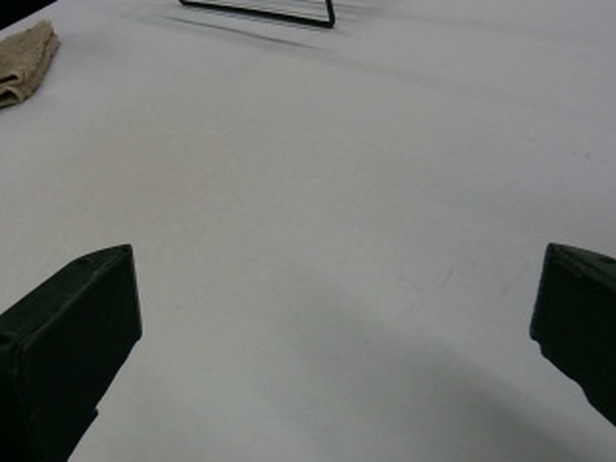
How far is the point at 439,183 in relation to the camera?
181mm

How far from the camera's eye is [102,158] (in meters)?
0.257

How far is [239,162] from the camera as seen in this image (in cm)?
22.3

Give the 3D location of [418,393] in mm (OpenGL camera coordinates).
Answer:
(34, -50, -129)

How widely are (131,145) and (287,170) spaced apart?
0.115 meters

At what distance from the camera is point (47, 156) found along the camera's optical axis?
275 millimetres

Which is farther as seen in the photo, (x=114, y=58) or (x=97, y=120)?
(x=114, y=58)

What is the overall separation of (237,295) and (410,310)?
0.221 ft

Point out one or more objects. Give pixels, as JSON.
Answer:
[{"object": "rack", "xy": [274, 16]}]

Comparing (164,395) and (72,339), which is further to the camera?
(164,395)

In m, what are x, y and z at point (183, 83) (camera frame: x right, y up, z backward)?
(-0.089, 0.106, -0.297)

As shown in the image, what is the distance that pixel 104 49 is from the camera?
0.379 m

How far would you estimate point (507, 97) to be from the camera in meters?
0.207

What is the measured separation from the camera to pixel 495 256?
6.01 inches

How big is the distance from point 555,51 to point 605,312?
199mm

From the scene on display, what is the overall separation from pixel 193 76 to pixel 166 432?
9.66 inches

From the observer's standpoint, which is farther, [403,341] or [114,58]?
[114,58]

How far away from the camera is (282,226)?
18.6 cm
